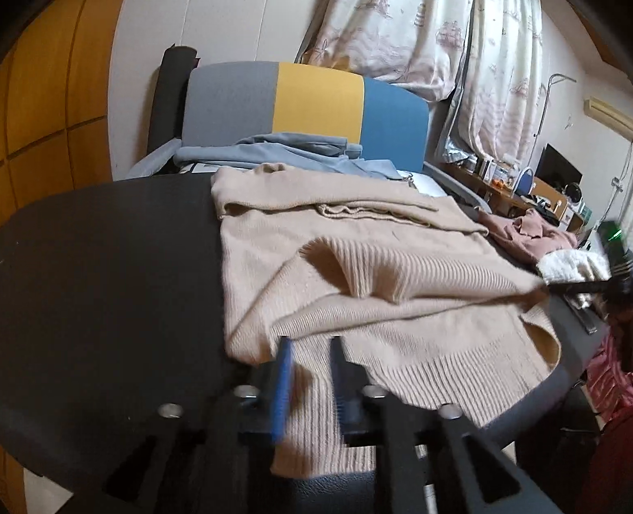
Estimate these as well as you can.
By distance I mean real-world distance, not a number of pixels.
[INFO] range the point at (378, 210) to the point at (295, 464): 353 mm.
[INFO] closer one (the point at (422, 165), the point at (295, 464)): The point at (295, 464).
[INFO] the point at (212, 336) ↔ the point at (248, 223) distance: 156 mm.
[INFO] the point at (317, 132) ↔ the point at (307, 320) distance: 964 mm.
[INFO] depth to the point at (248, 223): 292 mm.
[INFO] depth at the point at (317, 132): 956 mm.
